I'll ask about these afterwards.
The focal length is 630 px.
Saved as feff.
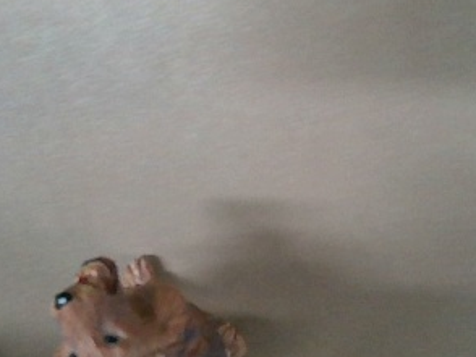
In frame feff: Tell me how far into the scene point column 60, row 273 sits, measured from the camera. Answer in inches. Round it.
7 in
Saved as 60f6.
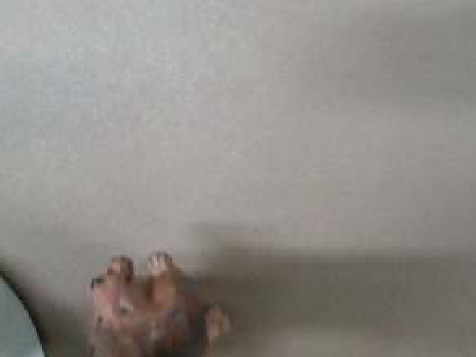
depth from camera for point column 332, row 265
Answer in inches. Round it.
9 in
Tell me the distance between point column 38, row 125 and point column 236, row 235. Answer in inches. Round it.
3 in
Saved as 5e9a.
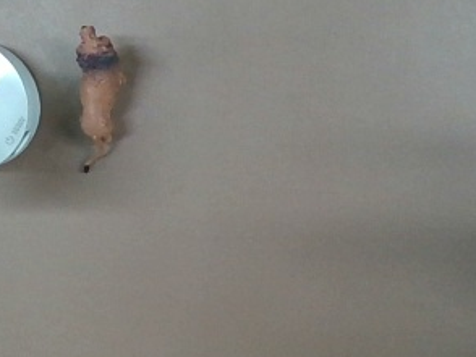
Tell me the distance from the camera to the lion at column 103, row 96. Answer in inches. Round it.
20 in
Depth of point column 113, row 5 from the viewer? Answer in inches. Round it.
22 in
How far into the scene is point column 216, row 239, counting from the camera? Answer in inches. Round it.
23 in
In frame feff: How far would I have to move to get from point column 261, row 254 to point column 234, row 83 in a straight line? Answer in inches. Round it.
2 in
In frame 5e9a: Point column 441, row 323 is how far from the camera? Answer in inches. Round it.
24 in
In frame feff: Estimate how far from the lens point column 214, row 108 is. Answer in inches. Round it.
7 in
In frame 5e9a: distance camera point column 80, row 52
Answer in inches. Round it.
20 in
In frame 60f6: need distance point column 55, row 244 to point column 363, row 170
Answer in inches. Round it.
5 in
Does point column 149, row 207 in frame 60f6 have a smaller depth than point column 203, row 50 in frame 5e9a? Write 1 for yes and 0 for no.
1
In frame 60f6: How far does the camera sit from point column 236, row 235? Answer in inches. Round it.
9 in
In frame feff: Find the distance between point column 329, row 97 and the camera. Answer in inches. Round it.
6 in
